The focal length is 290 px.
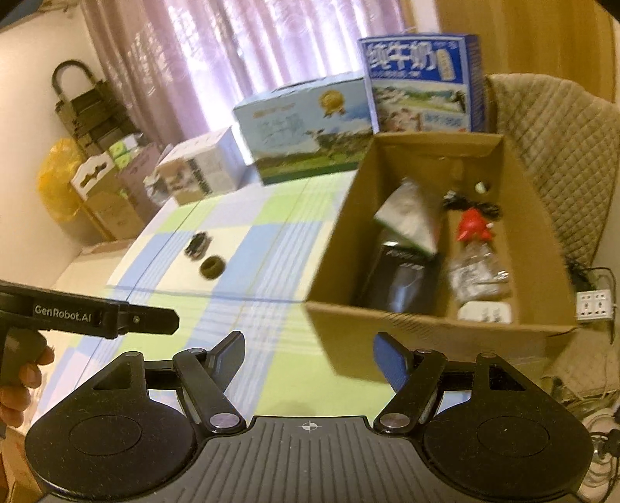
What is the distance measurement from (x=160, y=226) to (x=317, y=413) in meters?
0.608

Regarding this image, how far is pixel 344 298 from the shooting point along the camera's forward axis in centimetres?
30.4

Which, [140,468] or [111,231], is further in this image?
[111,231]

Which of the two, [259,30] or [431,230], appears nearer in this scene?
[431,230]

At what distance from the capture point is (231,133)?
2.196ft

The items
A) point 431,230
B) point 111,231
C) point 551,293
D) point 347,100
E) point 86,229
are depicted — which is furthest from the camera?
point 86,229

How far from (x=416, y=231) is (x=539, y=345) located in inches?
7.81

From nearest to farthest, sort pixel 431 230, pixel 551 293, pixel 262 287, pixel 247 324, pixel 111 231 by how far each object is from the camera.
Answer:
pixel 551 293 < pixel 431 230 < pixel 247 324 < pixel 262 287 < pixel 111 231

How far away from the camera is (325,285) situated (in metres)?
0.255

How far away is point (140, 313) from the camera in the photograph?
159 mm

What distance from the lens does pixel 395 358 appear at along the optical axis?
0.100m

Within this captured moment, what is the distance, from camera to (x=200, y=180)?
0.655 m

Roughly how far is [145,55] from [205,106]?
0.563 metres

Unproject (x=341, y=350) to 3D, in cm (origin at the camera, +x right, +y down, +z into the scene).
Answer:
(2.9, 7.4, 25.3)

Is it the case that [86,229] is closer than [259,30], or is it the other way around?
[259,30]

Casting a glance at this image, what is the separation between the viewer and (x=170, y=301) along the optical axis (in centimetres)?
46.4

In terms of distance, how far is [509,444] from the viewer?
4.2 centimetres

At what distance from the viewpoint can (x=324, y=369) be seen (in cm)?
31.4

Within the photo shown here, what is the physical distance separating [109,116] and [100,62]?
456 mm

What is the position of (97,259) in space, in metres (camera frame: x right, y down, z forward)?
(-1.153, -0.047, 1.273)

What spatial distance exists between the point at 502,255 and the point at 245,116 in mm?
531

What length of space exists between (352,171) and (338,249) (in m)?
0.373

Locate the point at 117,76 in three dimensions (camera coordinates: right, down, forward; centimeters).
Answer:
(-129.9, -130.8, 132.0)
